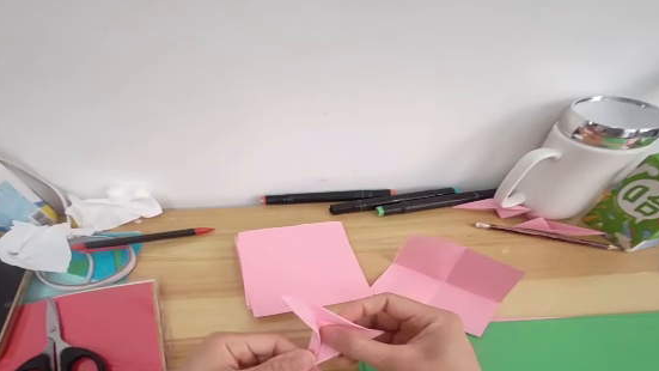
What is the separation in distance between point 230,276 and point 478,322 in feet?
0.749

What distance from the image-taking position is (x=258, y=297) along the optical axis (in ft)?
1.013

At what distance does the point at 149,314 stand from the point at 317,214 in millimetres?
218

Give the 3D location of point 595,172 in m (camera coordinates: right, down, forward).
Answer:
(0.243, -0.012, 0.378)

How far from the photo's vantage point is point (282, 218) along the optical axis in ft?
1.391

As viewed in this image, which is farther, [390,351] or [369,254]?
[369,254]

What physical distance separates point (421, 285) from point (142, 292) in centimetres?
25.4

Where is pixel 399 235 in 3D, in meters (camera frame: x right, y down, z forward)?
(0.073, 0.069, 0.398)

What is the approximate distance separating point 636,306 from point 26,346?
1.687 ft

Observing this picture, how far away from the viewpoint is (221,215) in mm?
431

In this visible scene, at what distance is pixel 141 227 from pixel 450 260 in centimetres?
32.0

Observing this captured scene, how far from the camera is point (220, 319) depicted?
0.303m

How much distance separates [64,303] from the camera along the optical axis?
0.961 ft

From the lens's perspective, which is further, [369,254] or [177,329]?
[369,254]

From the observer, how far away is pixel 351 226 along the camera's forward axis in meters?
0.410

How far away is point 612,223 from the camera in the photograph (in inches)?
15.48

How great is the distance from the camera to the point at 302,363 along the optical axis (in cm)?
20.0

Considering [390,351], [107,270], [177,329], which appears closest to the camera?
[390,351]

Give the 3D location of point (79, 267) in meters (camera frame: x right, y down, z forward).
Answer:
(-0.243, 0.102, 0.344)

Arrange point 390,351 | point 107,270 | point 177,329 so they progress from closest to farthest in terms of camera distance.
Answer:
point 390,351 < point 177,329 < point 107,270

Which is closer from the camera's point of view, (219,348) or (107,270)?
(219,348)

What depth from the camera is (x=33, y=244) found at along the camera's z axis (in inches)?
13.25

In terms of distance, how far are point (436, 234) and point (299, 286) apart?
16.9 centimetres
